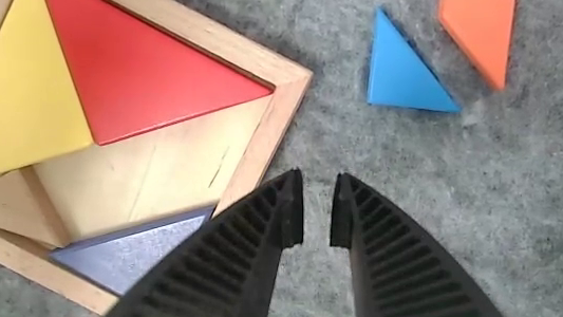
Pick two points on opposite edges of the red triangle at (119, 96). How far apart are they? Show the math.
Actual span ≈ 4.7 cm
Edge pixels: (96, 141), (156, 29)
Span in pixels = √((156 - 96)² + (141 - 29)²) = 127 px
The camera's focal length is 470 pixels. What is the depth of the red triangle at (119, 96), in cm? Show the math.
Distance = focal length · actual span / span in pixels = 470 · 4.7 / 127 = 17.4 cm
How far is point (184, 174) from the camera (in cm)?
18.4
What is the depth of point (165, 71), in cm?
17.2
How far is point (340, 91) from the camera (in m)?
0.181
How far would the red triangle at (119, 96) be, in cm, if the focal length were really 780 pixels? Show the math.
Distance = focal length · actual span / span in pixels = 780 · 4.7 / 127 = 28.9 cm
